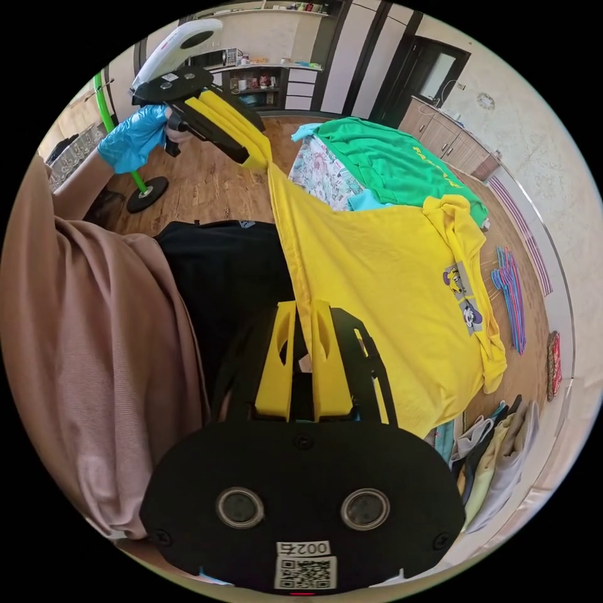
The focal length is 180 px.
**Question:** Is the spot at (376, 195) or is the spot at (444, 347) the farther one from the camera?
A. the spot at (444, 347)
B. the spot at (376, 195)
**Answer:** B

**Question:** Are the camera and the spot at (252, 287) separated by more than 10 inches?
A. Yes
B. No
**Answer:** B

**Question:** Any idea how far the spot at (190, 261) is from the spot at (236, 211)?
A. 21 inches
B. 80 inches
C. 33 inches
D. 51 inches
**Answer:** D

**Question:** please estimate depth for the spot at (190, 261)
A. 8 inches
B. 14 inches
C. 5 inches
D. 3 inches
**Answer:** A

**Question:** Is the spot at (426, 249) or the spot at (266, 198) the nearer one?
A. the spot at (266, 198)
B. the spot at (426, 249)
**Answer:** B

**Question:** Please tell me the depth of the spot at (236, 211) as seen from the camera.
A. 49 inches
B. 26 inches
C. 93 inches
D. 177 inches
**Answer:** A

